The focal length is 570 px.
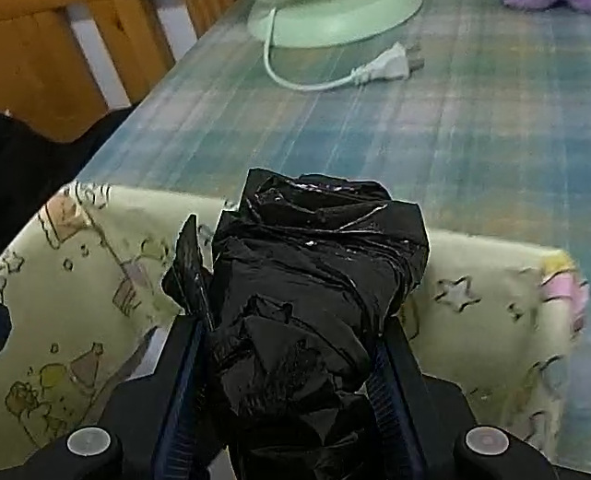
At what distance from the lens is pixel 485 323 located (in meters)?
0.171

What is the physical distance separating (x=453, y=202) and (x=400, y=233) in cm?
20.2

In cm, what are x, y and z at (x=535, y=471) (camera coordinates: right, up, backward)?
(3.4, -3.3, -7.1)

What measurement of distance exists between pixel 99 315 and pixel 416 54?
31.8cm

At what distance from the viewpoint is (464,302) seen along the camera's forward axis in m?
0.168

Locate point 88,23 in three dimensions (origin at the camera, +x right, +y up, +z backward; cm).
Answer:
(-30.2, 31.0, -74.3)

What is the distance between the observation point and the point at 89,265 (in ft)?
0.757

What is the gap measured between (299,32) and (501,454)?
45.5cm

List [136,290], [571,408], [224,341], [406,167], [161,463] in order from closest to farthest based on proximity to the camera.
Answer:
[161,463] < [224,341] < [571,408] < [136,290] < [406,167]

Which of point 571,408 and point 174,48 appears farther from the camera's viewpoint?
point 174,48

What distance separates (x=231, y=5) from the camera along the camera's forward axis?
0.593 m

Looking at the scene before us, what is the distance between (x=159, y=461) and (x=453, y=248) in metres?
0.108

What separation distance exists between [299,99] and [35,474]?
1.237 feet

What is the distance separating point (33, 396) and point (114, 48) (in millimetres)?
647

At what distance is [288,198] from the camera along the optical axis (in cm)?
12.2

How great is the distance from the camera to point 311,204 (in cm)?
12.1

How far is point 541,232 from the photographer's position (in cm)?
27.7

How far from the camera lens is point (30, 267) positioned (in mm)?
207

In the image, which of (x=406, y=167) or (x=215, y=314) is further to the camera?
(x=406, y=167)

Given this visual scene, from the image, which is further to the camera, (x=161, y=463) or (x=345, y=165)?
(x=345, y=165)

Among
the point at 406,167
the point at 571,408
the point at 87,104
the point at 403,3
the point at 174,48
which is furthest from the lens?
the point at 87,104

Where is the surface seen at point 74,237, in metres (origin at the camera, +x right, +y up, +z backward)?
(-0.091, 0.000, -0.223)

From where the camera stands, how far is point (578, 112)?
33.5cm
